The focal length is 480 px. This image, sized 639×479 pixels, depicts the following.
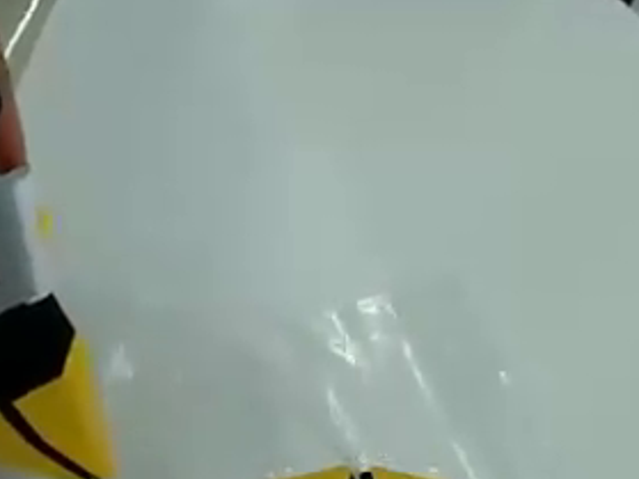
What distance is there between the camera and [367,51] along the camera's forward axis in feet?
1.556

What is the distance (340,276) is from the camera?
0.977ft

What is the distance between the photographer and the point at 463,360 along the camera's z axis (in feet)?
0.903

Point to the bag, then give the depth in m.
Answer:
(379, 328), 0.280 m

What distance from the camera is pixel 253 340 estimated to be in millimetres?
261

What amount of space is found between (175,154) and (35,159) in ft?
0.355

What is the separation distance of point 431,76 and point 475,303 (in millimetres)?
267

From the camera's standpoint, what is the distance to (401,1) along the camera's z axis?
0.582 meters

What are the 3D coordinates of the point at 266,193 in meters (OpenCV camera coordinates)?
(-0.036, -0.031, 0.328)

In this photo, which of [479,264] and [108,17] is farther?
[108,17]

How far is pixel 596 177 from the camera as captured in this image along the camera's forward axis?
1.390 feet

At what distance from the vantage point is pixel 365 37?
1.616 ft

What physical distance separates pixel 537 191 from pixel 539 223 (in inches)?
1.54

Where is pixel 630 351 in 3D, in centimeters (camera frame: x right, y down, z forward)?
(22.9, 8.5, 30.0)

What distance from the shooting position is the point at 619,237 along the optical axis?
14.82 inches

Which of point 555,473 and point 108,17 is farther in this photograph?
point 108,17

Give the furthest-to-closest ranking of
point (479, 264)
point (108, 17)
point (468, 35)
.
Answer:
point (468, 35)
point (108, 17)
point (479, 264)

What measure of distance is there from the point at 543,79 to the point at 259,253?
0.444 metres
